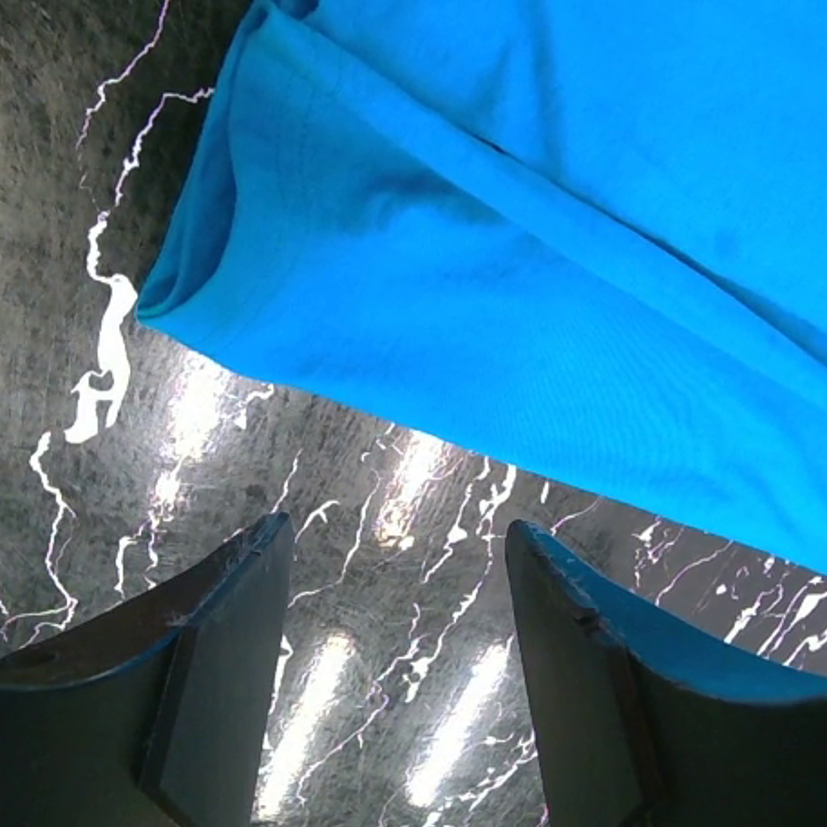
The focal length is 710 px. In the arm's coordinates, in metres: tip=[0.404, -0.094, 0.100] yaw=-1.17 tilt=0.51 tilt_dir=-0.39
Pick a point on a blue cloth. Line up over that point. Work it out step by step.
Blue cloth: at (648, 252)
Going straight down, the gripper lands at: (305, 382)
Error right in the image ≈ 0.118 m
Error up in the image ≈ 0.030 m
Image right, in the arm's axes = (cos(yaw), sin(yaw)) = (cos(-1.17), sin(-1.17)) = (0.390, -0.921)
Image up, in the arm's axes = (-sin(yaw), cos(yaw)) = (0.921, 0.390)
Move = error right * image right + error up * image up = 0.118 * (0.390, -0.921) + 0.030 * (0.921, 0.390) = (0.074, -0.097) m
Target = tip + move = (0.404, -0.094) + (0.074, -0.097) = (0.478, -0.191) m
Distance to move = sqrt(0.074^2 + (-0.097)^2) = 0.122 m
Lined up to begin with (within 0.02 m)? 0.122 >= 0.02, so no
